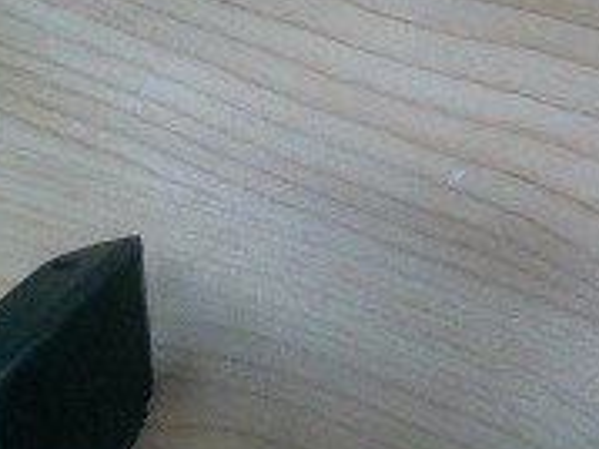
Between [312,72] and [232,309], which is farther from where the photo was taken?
[312,72]

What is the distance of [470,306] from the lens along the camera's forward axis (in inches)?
4.19

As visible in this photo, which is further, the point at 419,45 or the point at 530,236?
the point at 419,45

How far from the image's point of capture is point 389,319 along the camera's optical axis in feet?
0.350

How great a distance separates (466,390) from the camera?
0.100m

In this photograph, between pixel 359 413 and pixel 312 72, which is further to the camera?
pixel 312 72

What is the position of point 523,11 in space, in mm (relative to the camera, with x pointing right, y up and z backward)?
(42, 40, -133)

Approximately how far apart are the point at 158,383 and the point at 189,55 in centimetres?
6.1

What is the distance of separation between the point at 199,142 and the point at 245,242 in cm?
2.1

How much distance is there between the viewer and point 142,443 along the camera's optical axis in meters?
0.102

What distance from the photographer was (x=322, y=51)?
133mm

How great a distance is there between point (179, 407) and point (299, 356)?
0.018 metres

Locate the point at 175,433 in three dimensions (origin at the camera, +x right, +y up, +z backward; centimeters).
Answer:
(-1.7, -2.9, -10.2)

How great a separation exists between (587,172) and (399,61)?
0.038 metres

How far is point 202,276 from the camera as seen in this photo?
0.372 feet

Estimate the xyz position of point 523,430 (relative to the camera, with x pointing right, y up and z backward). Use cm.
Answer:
(3.1, -2.8, -9.7)

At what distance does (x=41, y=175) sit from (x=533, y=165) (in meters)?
0.081

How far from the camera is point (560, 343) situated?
102 mm

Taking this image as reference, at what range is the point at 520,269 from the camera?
10.9 cm

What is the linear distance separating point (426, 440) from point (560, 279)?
1.26 inches

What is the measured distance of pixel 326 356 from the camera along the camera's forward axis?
0.105 meters
